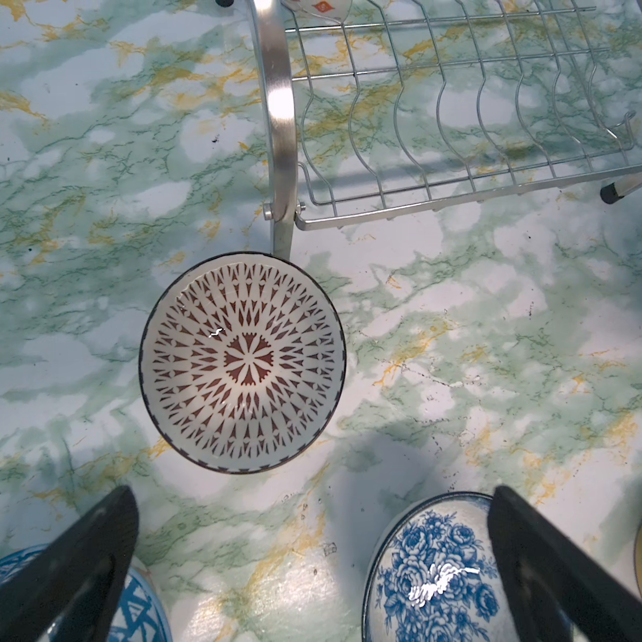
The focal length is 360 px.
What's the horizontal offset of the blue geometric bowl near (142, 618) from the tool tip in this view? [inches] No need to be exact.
That's 3 inches left.

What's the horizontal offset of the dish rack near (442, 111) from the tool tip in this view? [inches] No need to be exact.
That's 5 inches right.

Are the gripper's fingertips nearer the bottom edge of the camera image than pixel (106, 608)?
No.

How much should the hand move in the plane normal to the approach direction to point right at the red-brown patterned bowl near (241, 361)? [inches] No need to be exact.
Move 2 inches left and 2 inches down.

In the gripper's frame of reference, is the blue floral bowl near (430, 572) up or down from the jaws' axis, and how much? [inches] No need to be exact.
Move 7 inches down.

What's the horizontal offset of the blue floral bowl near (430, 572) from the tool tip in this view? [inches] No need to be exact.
That's 3 inches right.

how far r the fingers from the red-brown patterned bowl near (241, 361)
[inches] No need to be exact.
Close to 6 inches.

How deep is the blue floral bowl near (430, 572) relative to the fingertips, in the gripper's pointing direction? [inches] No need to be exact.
3 inches ahead.

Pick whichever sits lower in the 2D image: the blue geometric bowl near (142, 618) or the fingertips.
In the 2D image, the blue geometric bowl near (142, 618) appears lower than the fingertips.

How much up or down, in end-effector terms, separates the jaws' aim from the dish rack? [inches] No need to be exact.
Go 3 inches up.

